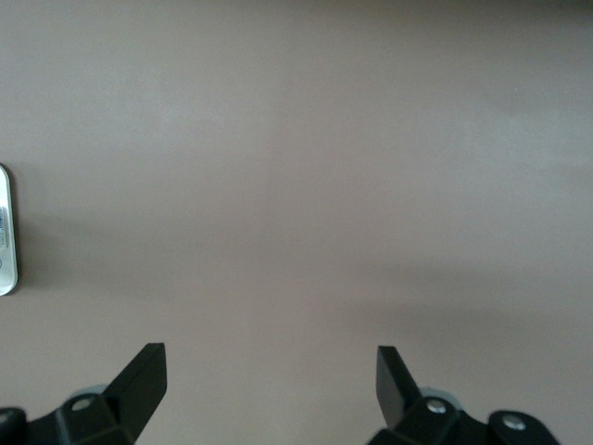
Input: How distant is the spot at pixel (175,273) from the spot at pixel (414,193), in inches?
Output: They're about 15.9 in apart.
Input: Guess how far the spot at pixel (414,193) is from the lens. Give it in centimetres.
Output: I'd estimate 56.0 cm.
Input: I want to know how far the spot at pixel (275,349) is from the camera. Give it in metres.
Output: 0.602 m or so.
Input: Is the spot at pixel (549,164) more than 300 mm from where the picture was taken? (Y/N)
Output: Y.
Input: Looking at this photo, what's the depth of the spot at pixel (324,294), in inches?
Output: Somewhere near 23.1 in.
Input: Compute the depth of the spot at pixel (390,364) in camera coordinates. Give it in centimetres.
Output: I'd say 12.9 cm.
